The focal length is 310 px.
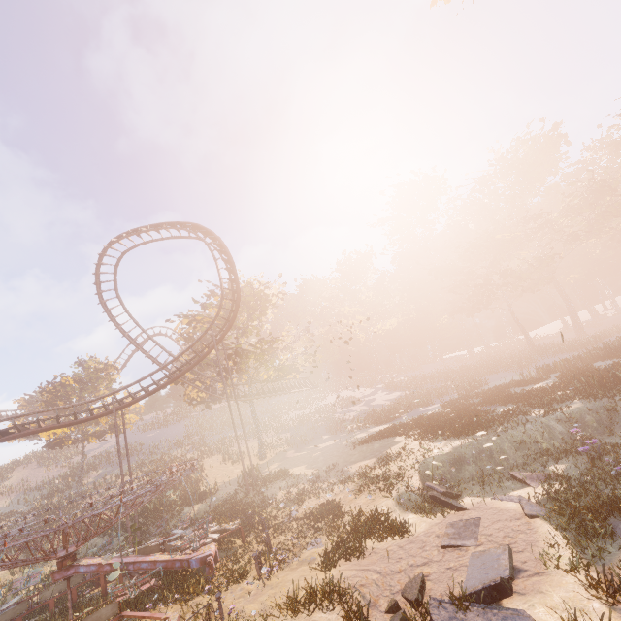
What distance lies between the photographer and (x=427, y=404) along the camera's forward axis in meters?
35.7

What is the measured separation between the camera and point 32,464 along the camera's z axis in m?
53.9

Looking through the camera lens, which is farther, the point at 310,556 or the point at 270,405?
the point at 270,405

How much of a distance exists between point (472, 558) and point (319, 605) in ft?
13.5

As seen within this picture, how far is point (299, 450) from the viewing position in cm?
3259

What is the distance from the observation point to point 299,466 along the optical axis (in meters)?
24.9

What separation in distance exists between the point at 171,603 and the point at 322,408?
3769 centimetres

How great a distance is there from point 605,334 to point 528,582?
5121 cm

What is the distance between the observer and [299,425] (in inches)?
1672

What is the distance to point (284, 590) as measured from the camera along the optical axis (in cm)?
846

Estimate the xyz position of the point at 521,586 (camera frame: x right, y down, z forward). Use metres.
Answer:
(4.53, 5.92, 6.66)

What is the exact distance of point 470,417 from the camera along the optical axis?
19.9 meters

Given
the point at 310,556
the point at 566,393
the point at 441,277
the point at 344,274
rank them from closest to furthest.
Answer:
the point at 310,556, the point at 566,393, the point at 441,277, the point at 344,274

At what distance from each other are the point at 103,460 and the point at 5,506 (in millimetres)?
11042

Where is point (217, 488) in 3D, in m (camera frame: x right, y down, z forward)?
(-7.85, 15.09, 26.31)

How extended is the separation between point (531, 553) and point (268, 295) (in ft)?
97.6

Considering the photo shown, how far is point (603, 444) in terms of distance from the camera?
12359 millimetres

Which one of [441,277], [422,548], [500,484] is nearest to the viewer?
[422,548]

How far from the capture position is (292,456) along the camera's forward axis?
3098 cm

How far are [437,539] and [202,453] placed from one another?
3600cm

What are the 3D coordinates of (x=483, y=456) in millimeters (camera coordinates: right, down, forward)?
(7674, 6470, 13758)

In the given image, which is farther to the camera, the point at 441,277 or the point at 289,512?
the point at 441,277

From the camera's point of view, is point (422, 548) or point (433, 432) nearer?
point (422, 548)
